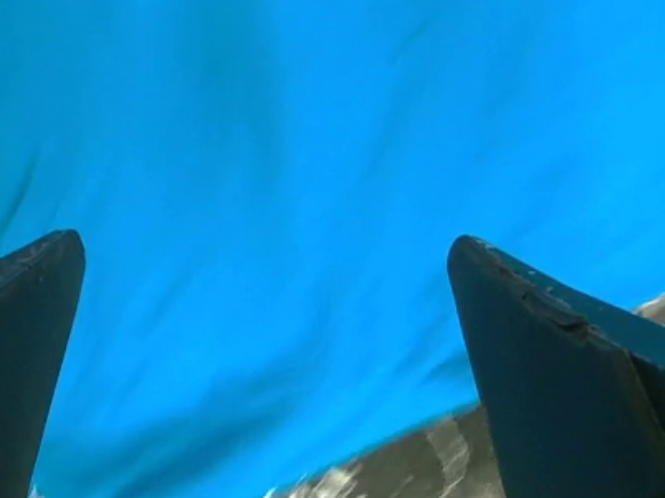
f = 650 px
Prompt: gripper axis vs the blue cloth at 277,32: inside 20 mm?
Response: no

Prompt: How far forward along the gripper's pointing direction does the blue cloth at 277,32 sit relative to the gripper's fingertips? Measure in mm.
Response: 145 mm

